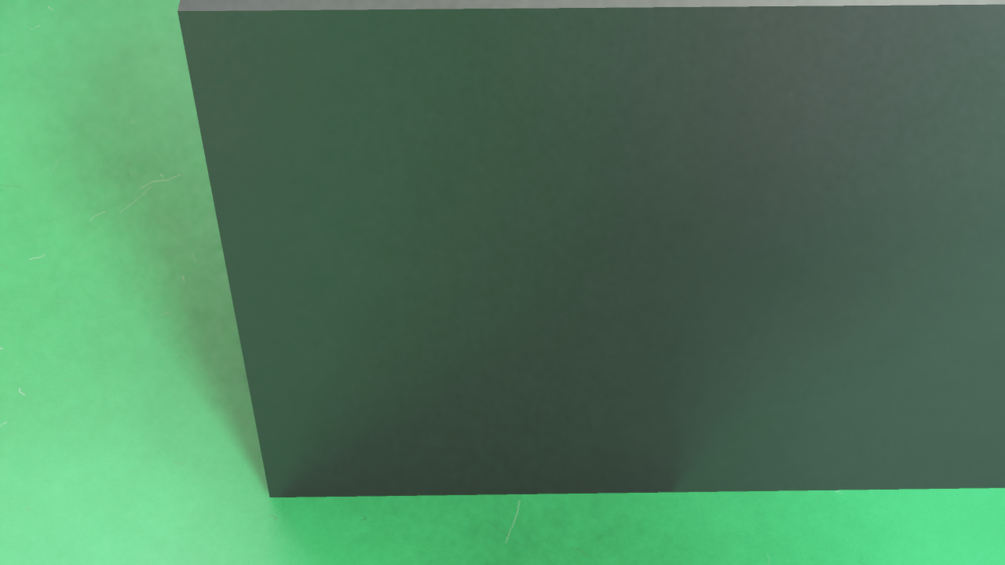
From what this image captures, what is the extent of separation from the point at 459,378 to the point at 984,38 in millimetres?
157

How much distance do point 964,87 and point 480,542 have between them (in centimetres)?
18.3

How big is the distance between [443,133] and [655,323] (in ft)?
0.270

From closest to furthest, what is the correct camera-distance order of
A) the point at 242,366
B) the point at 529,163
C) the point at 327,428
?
the point at 529,163 < the point at 327,428 < the point at 242,366

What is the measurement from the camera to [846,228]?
350mm

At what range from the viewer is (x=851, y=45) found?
12.24 inches

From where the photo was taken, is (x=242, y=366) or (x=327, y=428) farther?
(x=242, y=366)

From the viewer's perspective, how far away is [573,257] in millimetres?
355

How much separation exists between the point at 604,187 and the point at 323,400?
0.104m

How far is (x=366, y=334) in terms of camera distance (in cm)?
37.4

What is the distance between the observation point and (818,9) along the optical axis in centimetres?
30.4

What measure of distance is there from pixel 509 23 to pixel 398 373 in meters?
0.115

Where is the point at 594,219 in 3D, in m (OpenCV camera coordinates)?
(0.022, -0.015, 0.346)

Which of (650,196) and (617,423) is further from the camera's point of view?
(617,423)

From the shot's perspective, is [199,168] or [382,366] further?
[199,168]

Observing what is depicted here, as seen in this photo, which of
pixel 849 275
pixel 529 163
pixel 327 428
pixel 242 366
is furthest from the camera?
pixel 242 366

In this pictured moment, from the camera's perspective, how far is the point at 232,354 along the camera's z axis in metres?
0.462

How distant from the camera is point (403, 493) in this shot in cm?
42.4

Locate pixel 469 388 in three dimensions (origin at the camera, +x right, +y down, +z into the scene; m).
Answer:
(-0.009, 0.028, 0.390)

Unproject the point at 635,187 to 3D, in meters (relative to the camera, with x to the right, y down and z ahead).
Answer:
(0.031, -0.022, 0.339)

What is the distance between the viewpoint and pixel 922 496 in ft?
1.394

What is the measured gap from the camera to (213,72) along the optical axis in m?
0.313

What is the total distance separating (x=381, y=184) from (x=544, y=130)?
0.040 m
